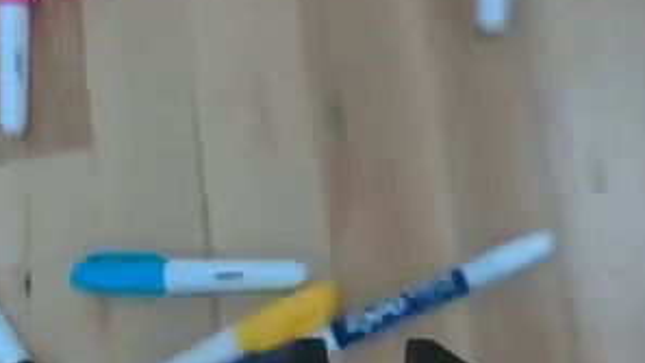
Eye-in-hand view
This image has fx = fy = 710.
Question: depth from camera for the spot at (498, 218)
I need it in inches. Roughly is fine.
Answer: Roughly 10 in

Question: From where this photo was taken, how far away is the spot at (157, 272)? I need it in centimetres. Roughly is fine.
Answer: Roughly 25 cm

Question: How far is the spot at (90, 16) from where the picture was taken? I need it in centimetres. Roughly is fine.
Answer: Roughly 28 cm

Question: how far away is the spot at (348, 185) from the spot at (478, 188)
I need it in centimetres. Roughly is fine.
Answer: Roughly 5 cm

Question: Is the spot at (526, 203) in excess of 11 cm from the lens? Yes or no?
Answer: Yes

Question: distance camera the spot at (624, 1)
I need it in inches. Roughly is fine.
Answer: Roughly 10 in

